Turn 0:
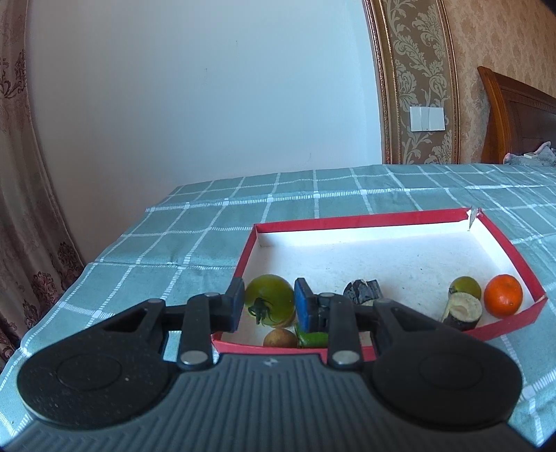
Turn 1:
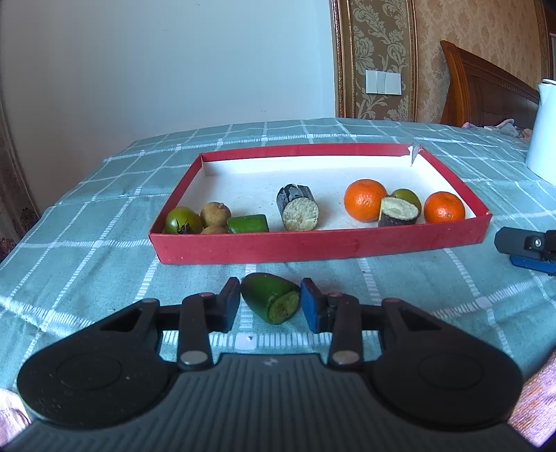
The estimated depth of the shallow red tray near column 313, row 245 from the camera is 19.2 centimeters.
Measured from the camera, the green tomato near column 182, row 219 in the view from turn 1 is 21.5 centimeters away.
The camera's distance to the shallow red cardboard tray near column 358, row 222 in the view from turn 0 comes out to 32.3 centimeters.
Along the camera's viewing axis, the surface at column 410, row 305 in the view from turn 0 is 21.7 centimeters out.
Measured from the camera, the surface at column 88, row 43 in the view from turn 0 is 58.3 centimeters away.
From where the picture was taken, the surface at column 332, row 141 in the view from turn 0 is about 83.3 centimeters away.
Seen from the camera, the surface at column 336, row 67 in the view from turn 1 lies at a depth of 74.2 centimeters.
